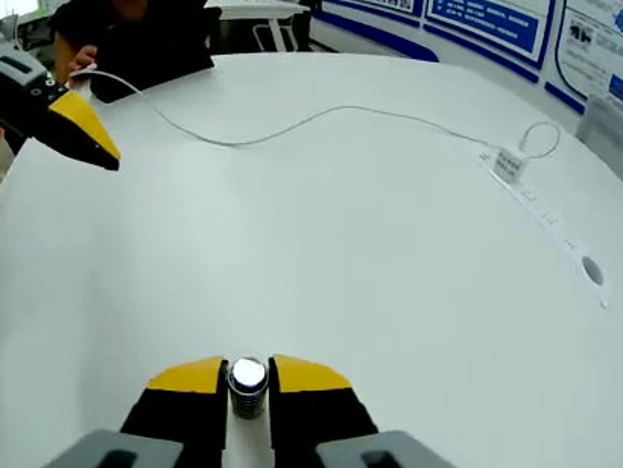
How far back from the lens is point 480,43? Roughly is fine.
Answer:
About 183 centimetres
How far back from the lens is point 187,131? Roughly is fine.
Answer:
About 32 centimetres
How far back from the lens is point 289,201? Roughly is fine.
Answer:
About 26 centimetres
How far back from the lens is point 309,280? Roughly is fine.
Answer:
About 21 centimetres
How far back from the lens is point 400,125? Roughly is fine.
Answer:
About 41 centimetres
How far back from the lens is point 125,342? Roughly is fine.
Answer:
About 15 centimetres
